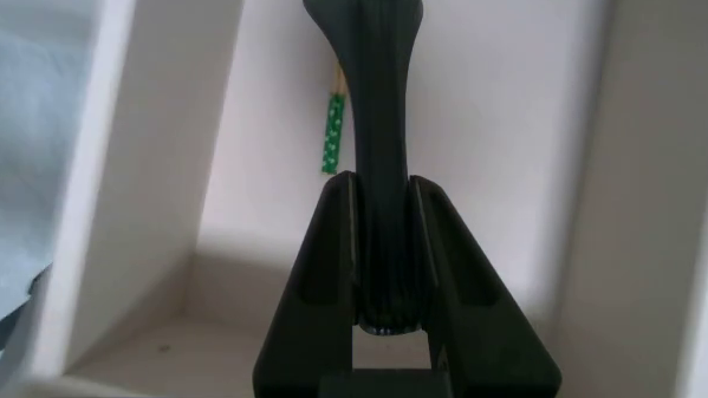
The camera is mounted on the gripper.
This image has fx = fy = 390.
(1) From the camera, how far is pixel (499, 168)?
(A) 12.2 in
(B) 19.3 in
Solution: (A)
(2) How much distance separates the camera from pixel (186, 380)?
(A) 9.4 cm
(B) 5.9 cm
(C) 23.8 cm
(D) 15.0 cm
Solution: (C)
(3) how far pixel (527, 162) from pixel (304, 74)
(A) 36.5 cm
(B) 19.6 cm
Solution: (B)
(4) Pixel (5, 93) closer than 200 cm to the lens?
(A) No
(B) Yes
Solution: (B)
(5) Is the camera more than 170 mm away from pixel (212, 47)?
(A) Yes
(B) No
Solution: (A)
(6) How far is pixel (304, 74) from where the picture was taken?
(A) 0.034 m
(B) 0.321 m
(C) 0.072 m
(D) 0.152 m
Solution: (B)
